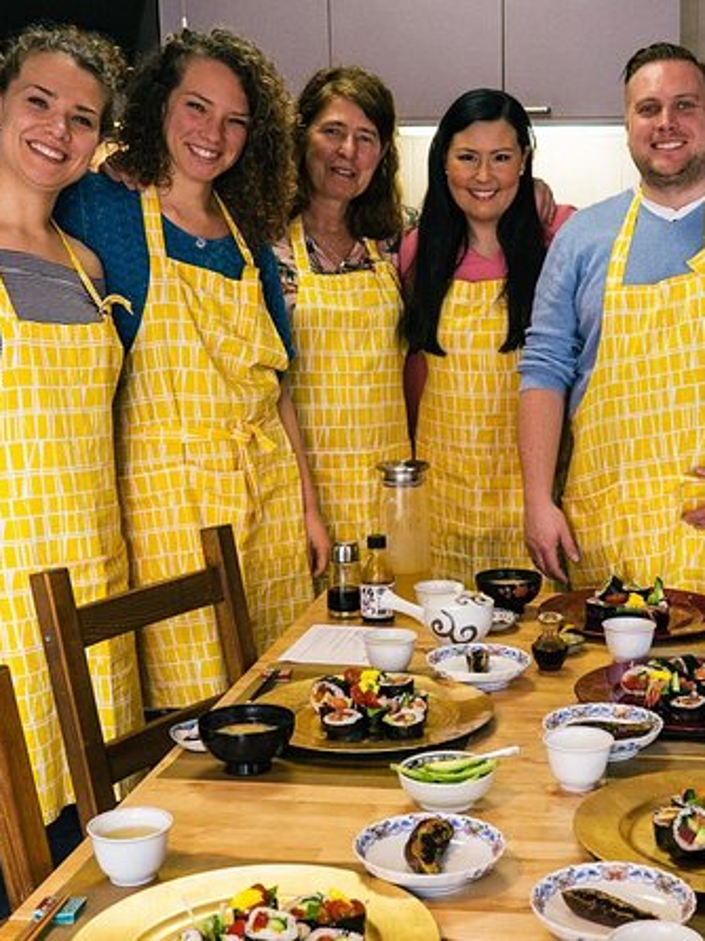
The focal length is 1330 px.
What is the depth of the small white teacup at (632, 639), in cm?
174.0
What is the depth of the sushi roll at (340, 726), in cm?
149.3
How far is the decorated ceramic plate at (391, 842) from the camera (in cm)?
120.0
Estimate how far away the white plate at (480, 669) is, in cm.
173.8
